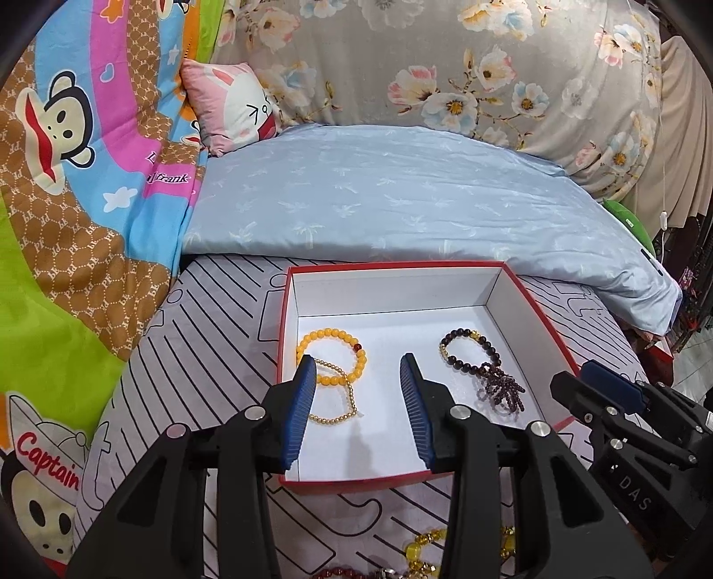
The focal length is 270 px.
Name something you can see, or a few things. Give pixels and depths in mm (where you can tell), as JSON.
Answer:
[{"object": "folded light blue quilt", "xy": [378, 191], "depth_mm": 464}, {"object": "cartoon monkey blanket", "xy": [67, 178]}, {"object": "dark purple bead bracelet", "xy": [486, 345]}, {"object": "red box", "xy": [538, 316], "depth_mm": 217}, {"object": "thin gold chain bracelet", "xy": [341, 414]}, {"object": "pink pillow", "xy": [231, 107], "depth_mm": 615}]

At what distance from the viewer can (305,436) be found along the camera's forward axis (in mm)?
187

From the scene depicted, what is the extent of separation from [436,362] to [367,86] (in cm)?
97.3

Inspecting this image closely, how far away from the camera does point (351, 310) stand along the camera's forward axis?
283 millimetres

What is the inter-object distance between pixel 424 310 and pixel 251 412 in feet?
0.81

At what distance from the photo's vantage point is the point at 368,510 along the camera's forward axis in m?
0.14

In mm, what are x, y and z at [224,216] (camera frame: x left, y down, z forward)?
(200, -111, 371)

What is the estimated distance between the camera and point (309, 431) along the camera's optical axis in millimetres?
191

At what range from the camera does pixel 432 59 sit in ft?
2.24

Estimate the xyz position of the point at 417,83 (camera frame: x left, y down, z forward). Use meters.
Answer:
(-0.222, -0.745, 0.771)

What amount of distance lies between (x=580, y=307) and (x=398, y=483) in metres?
0.36

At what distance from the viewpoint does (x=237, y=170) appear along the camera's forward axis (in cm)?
53.5

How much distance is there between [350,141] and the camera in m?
0.77

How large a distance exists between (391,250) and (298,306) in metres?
0.14

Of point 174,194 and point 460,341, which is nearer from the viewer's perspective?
point 460,341

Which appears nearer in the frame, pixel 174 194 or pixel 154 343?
pixel 154 343

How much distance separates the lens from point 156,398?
0.616ft

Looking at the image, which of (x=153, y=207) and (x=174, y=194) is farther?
(x=174, y=194)
